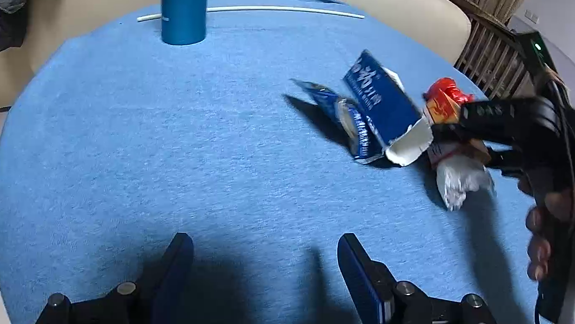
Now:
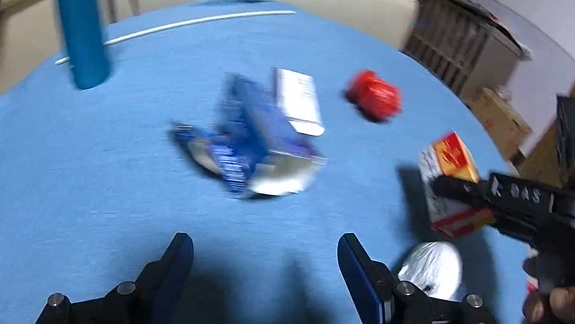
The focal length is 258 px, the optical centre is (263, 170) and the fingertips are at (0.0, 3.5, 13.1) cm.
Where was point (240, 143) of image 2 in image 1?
[367, 111]
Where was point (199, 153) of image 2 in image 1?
[341, 112]
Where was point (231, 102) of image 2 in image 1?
[358, 73]
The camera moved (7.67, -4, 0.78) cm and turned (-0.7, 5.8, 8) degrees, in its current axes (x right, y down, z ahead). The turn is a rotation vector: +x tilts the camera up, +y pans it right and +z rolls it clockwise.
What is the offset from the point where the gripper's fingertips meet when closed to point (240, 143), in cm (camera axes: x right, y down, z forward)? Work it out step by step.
Same point in image 1: (367, 111)
Lens distortion: too large to triangulate
Estimated depth ≈ 17.5 cm
Right of the camera = (x − centre x) × depth / focal length = (240 − 263) × 17.5 / 258 = -1.6 cm
Down from the camera = (y − centre y) × depth / focal length = (143 − 170) × 17.5 / 258 = -1.8 cm
Offset = (right, down, depth) − fingertips = (-1.6, -1.8, 17.5) − (0.0, 3.5, 13.1) = (-1.6, -5.3, 4.4) cm
Between the fingers? no
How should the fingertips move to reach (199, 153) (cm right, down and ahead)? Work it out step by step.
Same point in image 1: (341, 112)
Lens distortion: small
Corrected for the turn = (341, 112) rotated by (0.7, -5.8, -8) degrees = (305, 102)
Disparity in x = 305 − 199 = 106 px
Pixels from centre = 305 − 263 = 42 px
Depth = (focal length × move right − pixels from centre × move ahead) / disparity = (258 × 7.67 − 42 × 0.78) / 106 = (1978.86 − 32.76) / 106 = 1946.1 / 106 = 18.4 cm
Right of the camera = (x − centre x) × depth / focal length = (199 − 263) × 18.4 / 258 = -4.6 cm
Down from the camera = (y − centre y) × depth / focal length = (153 − 170) × 18.4 / 258 = -1.2 cm
Offset = (right, down, depth) − fingertips = (-4.6, -1.2, 18.4) − (0.0, 3.5, 13.1) = (-4.6, -4.7, 5.3) cm
Between the fingers? no
